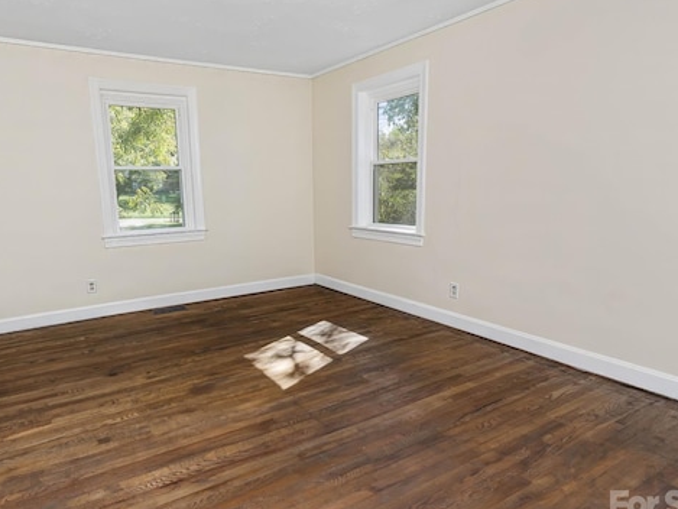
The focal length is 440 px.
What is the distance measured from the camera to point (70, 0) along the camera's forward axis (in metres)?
2.87

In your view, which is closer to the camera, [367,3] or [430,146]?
[367,3]

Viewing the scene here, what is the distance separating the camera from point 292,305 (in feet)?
15.4

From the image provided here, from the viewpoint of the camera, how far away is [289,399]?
2.66m

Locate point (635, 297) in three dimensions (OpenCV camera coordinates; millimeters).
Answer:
(1776, 262, 2875)

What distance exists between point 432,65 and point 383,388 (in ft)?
8.85

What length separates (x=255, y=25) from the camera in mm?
3493

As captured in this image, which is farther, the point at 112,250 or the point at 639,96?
the point at 112,250

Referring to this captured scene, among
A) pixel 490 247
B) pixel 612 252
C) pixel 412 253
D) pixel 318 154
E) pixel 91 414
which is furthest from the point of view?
pixel 318 154

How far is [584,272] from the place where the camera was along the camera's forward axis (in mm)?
3093

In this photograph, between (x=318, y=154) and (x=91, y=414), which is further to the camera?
(x=318, y=154)

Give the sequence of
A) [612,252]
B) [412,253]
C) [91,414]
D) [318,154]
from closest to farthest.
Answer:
[91,414], [612,252], [412,253], [318,154]

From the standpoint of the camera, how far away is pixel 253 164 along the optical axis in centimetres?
505

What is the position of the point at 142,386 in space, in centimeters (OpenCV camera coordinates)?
(-130, 87, 279)

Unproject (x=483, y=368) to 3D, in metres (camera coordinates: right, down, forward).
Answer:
(0.98, 0.79, 3.16)

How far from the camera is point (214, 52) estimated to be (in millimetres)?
4173

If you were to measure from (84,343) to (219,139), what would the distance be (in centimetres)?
249

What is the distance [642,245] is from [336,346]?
6.92 ft

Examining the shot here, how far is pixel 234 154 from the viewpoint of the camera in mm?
4895

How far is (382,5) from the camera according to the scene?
3258 millimetres

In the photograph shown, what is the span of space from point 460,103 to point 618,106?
1.16 metres

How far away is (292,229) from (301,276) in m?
0.62

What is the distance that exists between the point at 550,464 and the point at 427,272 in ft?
7.27
